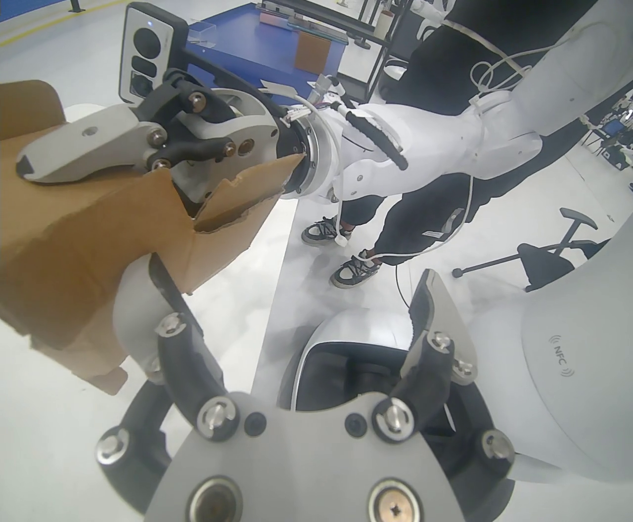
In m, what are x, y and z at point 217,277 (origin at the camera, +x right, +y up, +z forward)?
(-0.146, -0.027, 0.385)

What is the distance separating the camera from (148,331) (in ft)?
0.258

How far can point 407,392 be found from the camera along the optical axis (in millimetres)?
66

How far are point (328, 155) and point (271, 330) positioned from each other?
97.1 centimetres

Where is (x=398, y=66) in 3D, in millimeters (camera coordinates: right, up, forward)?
(994, 2110, 2465)

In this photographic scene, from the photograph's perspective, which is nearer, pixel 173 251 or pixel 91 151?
pixel 91 151

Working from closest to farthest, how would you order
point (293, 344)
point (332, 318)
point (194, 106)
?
point (194, 106)
point (332, 318)
point (293, 344)

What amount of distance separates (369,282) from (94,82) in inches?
98.19

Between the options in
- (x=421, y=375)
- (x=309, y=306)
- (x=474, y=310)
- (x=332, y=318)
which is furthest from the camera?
(x=474, y=310)

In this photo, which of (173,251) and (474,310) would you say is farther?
(474,310)

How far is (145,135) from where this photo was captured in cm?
9.7

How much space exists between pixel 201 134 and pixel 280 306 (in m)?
1.055

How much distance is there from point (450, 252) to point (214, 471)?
186.2 cm

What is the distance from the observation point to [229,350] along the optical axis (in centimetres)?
33.2

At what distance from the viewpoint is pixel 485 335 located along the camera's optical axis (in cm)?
29.4

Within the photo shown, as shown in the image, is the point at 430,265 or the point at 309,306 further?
the point at 430,265

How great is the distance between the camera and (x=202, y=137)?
11.2 cm

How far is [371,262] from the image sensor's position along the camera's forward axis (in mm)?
1168

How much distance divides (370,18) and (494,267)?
4685mm

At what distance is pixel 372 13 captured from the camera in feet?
12.101

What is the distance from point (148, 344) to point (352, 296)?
1.201 m

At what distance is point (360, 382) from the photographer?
766mm

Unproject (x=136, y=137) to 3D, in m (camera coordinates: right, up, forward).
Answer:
(-0.072, 0.052, 0.095)
